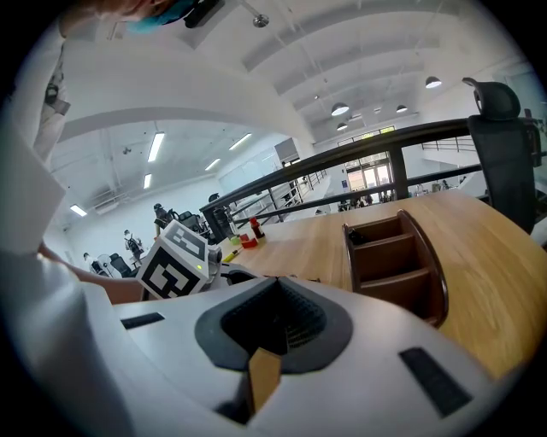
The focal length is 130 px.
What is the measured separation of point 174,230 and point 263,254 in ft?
1.181

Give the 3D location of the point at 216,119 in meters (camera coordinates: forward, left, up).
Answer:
(1.637, 0.933, 1.473)

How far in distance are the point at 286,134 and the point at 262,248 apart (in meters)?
4.291

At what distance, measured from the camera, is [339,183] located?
7.423 meters

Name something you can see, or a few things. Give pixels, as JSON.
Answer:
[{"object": "organiser", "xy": [398, 260]}]

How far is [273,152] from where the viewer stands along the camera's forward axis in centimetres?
522.7

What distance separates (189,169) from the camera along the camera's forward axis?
5.489 m

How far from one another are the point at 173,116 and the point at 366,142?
1.960 metres

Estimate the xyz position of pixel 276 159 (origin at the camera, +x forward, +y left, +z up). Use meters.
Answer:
(5.310, 0.000, 2.381)

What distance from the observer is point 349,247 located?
150 millimetres

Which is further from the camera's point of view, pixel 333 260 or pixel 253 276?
pixel 333 260

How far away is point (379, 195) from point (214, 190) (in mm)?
9561

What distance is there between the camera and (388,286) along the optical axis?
10.8 cm

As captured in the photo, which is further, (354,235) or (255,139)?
(255,139)

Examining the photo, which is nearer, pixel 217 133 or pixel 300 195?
pixel 300 195

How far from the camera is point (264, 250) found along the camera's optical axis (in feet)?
1.581

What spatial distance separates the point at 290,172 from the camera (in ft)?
2.209

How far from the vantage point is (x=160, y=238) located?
97 mm
